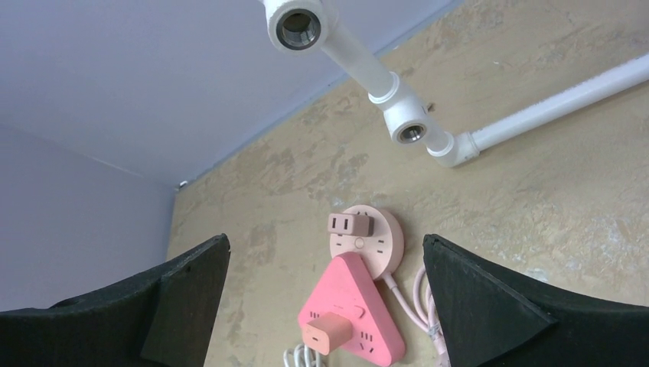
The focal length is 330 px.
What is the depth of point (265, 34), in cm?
57.2
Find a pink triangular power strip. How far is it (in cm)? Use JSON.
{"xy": [345, 296], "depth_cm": 39.8}
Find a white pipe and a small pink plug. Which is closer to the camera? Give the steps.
White pipe: pixel (629, 74), depth ≈ 31.9 cm
Small pink plug: pixel (325, 330), depth ≈ 37.2 cm
Compare the depths: 31.9 < 37.2
Closer to the camera: white pipe
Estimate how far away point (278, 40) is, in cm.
20.5
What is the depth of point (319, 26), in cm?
20.7
